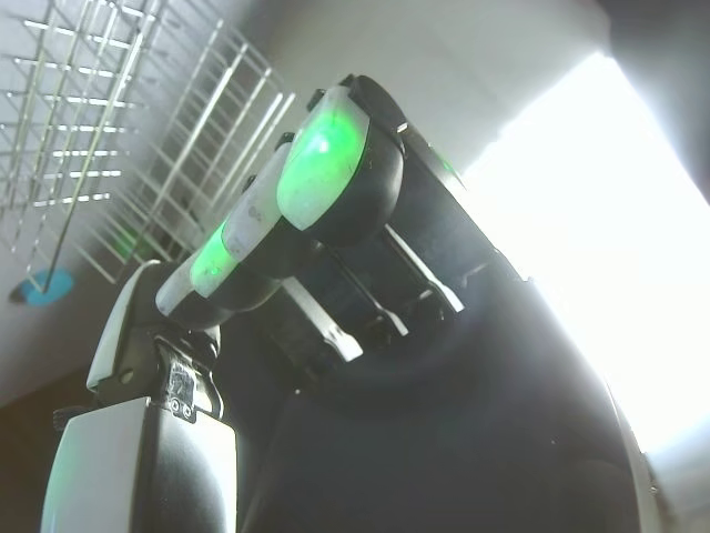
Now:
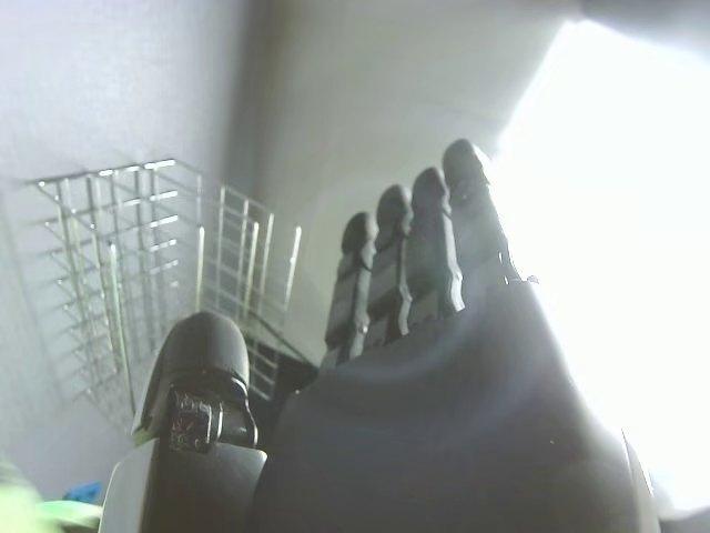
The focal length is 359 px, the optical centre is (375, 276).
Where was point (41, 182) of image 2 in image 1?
out of view
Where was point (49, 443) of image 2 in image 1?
out of view
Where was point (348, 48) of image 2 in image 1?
out of view
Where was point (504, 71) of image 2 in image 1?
[531, 69]
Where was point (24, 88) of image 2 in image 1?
out of view
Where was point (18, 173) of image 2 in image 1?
out of view
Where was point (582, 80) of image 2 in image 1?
[586, 107]
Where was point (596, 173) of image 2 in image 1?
[562, 190]
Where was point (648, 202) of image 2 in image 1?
[589, 229]
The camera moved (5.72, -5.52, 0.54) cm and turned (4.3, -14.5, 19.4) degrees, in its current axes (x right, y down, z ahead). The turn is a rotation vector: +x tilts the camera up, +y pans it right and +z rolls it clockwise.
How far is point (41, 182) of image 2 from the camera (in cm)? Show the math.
Match in image 1: out of view, so can't triangulate
Depth by eye ≈ 25.8 cm
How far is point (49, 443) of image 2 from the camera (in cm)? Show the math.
Match in image 1: out of view, so can't triangulate
Depth by eye ≈ 35.7 cm
